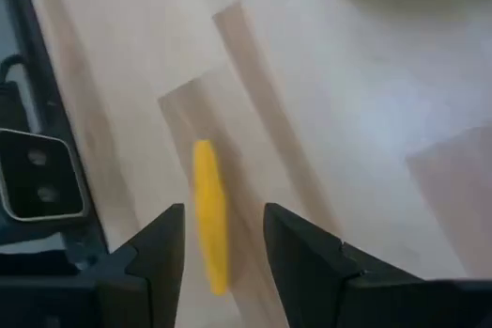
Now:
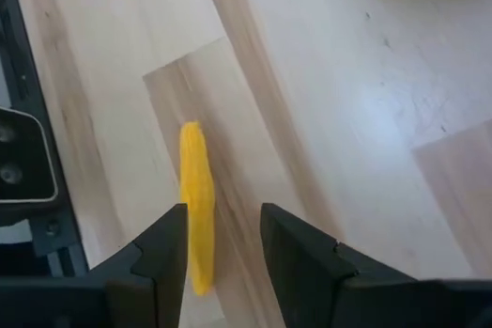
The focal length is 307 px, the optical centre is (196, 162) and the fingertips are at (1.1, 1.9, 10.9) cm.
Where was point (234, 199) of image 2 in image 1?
[244, 209]
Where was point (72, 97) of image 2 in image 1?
[94, 120]
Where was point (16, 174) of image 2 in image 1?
[51, 193]
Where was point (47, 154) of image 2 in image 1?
[75, 173]
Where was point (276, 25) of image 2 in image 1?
[275, 48]
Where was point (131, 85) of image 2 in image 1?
[148, 106]
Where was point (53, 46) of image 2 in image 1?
[75, 75]
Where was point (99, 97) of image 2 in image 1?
[119, 118]
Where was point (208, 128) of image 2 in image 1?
[219, 145]
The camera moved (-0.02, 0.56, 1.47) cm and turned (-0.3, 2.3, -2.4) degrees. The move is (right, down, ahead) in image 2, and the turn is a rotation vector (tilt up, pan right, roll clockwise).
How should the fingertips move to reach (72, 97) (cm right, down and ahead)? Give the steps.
In image 1: (94, 120)
Lens distortion: small
Without the rotation = (94, 120) rotated by (0.3, -2.3, 2.4) degrees = (82, 113)
Disparity in y = 113 - 97 = 16 px
Pixels from centre = 113 - 162 = -49 px
Depth = (focal length * move down - pixels from centre * move ahead) / disparity = (307 * 0.56 - (-49) * 1.47) / 16 = (171.92 - (-72.03)) / 16 = 243.95 / 16 = 15.2 cm
Right of the camera = (x - centre x) * depth / focal length = (72 - 196) * 15.2 / 307 = -6.1 cm
Down from the camera = (y - centre y) * depth / focal length = (97 - 162) * 15.2 / 307 = -3.2 cm
Offset = (right, down, depth) - fingertips = (-6.1, -3.2, 15.2) - (1.1, 1.9, 10.9) = (-7.2, -5.1, 4.3) cm
Between the fingers? no
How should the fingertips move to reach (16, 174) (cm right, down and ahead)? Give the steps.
In image 1: (51, 193)
Lens distortion: small
Without the rotation = (51, 193) rotated by (0.3, -2.3, 2.4) degrees = (35, 186)
Disparity in x = 35 - 16 = 19 px
Pixels from centre = 35 - 196 = -161 px
Depth = (focal length * move right - pixels from centre * move ahead) / disparity = (307 * (-0.02) - (-161) * 1.47) / 19 = (-6.14 - (-236.67)) / 19 = 230.53 / 19 = 12.1 cm
Right of the camera = (x - centre x) * depth / focal length = (16 - 196) * 12.1 / 307 = -7.1 cm
Down from the camera = (y - centre y) * depth / focal length = (174 - 162) * 12.1 / 307 = 0.5 cm
Offset = (right, down, depth) - fingertips = (-7.1, 0.5, 12.1) - (1.1, 1.9, 10.9) = (-8.2, -1.4, 1.2) cm
Between the fingers? no
